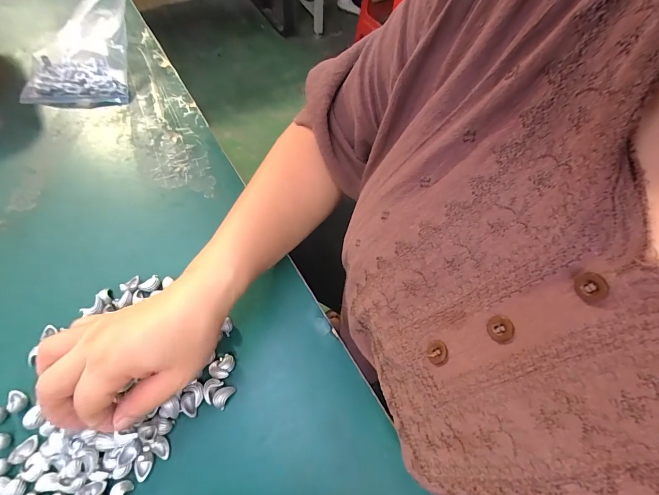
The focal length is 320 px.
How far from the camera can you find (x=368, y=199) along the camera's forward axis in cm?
23.5

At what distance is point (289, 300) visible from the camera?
0.322m

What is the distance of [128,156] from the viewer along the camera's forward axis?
0.400 meters

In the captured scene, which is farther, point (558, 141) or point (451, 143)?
point (451, 143)

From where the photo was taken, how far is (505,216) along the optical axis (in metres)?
0.166

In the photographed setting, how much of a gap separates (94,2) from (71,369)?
528 mm

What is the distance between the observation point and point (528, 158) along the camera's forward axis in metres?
0.158

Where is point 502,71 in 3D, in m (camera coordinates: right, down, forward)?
(0.089, -0.090, 0.165)

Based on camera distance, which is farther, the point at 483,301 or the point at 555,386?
the point at 483,301

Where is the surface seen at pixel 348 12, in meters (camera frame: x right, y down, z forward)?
(0.127, -1.583, 2.161)

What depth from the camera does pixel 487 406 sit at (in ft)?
0.518

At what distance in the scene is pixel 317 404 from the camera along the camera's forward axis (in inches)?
11.35

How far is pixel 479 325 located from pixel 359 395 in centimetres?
16.0

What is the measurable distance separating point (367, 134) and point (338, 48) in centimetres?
244.7

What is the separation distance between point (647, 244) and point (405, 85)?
15.4 cm

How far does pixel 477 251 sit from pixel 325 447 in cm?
21.4

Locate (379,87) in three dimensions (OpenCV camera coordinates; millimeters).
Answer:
(37, -120, 240)

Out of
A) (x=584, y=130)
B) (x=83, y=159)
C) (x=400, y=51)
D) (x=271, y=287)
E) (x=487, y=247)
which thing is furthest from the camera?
(x=83, y=159)

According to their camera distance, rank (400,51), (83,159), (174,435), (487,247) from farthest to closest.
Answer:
(83,159) > (174,435) > (400,51) > (487,247)

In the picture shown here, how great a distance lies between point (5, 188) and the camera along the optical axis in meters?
0.375

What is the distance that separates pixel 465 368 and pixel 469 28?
18.2 centimetres

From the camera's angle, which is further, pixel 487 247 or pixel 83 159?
pixel 83 159

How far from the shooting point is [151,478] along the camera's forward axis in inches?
9.74
